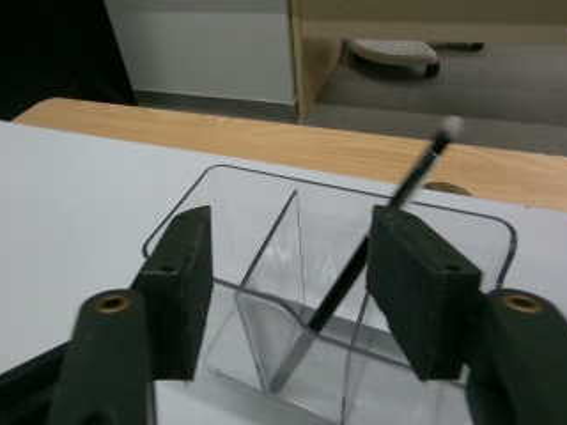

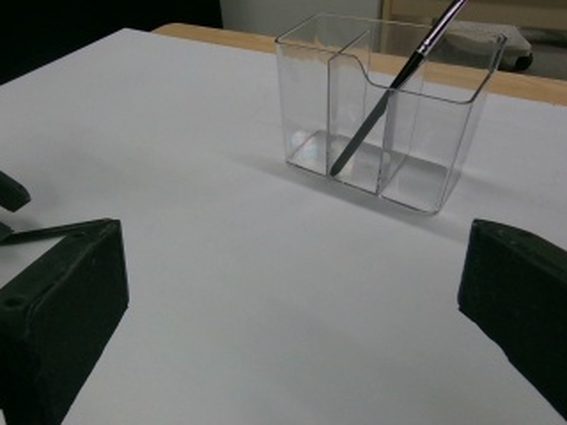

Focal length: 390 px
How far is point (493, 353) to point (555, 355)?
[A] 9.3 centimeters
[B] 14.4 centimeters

B

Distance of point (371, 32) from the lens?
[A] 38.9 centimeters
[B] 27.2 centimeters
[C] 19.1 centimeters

B

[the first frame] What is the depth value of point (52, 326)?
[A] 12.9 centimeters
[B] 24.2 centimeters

B

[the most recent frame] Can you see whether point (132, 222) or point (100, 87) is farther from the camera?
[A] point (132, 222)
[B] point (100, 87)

B

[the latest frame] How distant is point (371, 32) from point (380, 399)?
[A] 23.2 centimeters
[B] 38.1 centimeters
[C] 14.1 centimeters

A

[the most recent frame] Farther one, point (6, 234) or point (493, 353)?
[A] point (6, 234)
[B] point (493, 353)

A

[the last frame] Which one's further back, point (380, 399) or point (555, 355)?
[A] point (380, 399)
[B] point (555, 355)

A

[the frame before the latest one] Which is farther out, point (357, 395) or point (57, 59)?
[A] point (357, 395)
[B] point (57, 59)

B

